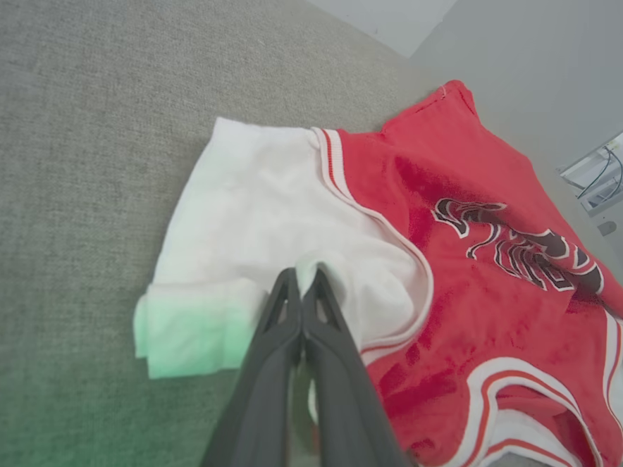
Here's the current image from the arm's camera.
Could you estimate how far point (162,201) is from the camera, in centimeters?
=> 12.8 cm
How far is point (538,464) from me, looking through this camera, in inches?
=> 7.2 in
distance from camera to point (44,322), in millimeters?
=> 96 mm
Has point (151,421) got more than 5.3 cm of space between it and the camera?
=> Yes
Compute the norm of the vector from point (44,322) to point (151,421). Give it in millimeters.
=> 42 mm
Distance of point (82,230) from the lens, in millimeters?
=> 110 mm
